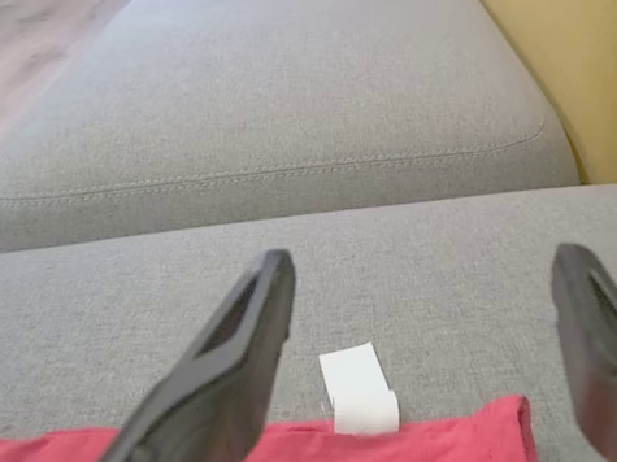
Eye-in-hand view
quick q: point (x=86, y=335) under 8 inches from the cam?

no

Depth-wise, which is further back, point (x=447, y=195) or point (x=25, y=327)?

point (x=447, y=195)

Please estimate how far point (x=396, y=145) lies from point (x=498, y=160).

3.5 inches

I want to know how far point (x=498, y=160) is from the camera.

21.3 inches

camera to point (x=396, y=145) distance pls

21.5 inches

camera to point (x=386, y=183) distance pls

21.3 inches

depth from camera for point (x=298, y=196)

21.6 inches

